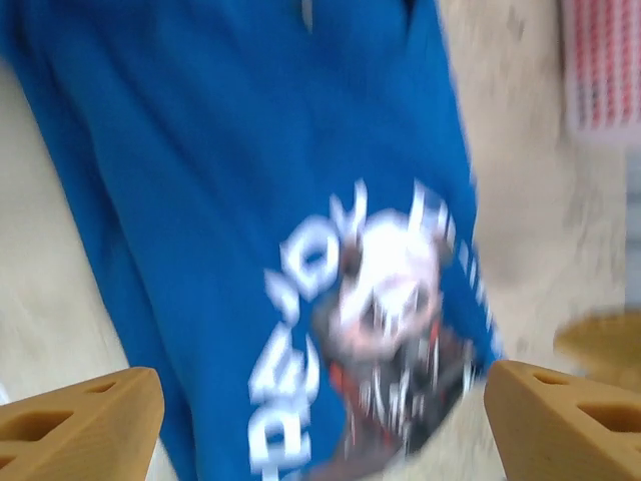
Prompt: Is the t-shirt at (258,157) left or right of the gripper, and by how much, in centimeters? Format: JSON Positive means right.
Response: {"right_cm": -2.6}

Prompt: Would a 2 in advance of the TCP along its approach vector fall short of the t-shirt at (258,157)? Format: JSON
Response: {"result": true}

